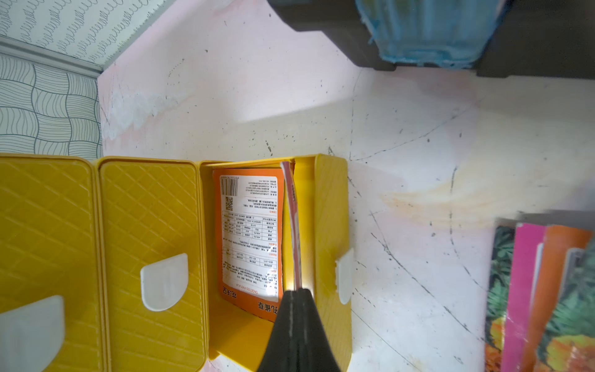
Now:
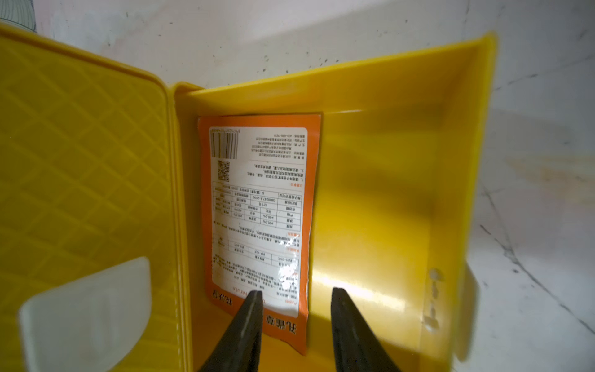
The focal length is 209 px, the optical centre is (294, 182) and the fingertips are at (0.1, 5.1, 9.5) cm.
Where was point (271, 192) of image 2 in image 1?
[258, 217]
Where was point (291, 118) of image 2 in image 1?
[267, 170]
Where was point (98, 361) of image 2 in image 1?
[166, 301]
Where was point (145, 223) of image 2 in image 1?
[185, 236]
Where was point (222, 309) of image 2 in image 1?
[230, 302]
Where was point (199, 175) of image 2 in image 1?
[213, 206]
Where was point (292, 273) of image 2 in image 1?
[273, 271]
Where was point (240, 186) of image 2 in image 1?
[239, 213]
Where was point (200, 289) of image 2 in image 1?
[215, 287]
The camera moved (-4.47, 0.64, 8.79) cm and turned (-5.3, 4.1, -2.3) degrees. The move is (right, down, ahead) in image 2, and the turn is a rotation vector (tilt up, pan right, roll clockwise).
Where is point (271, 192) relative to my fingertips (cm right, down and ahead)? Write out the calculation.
In image 1: (258, 217)
Lens distortion: small
Corrected for the turn = (258, 217) rotated by (5.3, -4.1, 2.3) degrees = (242, 196)
Parallax in x = 242 - 271 = -29 px
Pixels from centre = 242 - 294 = -52 px
Depth = (focal length * move right - pixels from centre * move ahead) / parallax = (209 * (-4.47) - (-52) * 8.79) / (-29) = (-934.23 - (-457.08)) / (-29) = -477.15 / (-29) = 16.5 cm
Right of the camera = (x - centre x) * depth / focal length = (271 - 294) * 16.5 / 209 = -1.8 cm
Down from the camera = (y - centre y) * depth / focal length = (192 - 182) * 16.5 / 209 = 0.8 cm
Offset = (right, down, depth) - fingertips = (-1.8, 0.8, 16.5) - (0.1, 5.1, 9.5) = (-1.9, -4.3, 7.0) cm
Between the fingers? no
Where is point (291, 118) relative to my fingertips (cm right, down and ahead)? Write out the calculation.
In image 1: (267, 170)
Lens distortion: small
Corrected for the turn = (267, 170) rotated by (5.3, -4.1, 2.3) degrees = (252, 149)
Parallax in x = 252 - 291 = -39 px
Pixels from centre = 252 - 294 = -42 px
Depth = (focal length * move right - pixels from centre * move ahead) / parallax = (209 * (-4.47) - (-42) * 8.79) / (-39) = (-934.23 - (-369.18)) / (-39) = -565.05 / (-39) = 14.5 cm
Right of the camera ~ -0.2 cm
Down from the camera ~ -4.1 cm
Offset = (right, down, depth) - fingertips = (-0.2, -4.1, 14.5) - (0.1, 5.1, 9.5) = (-0.3, -9.2, 5.0) cm
Between the fingers? no
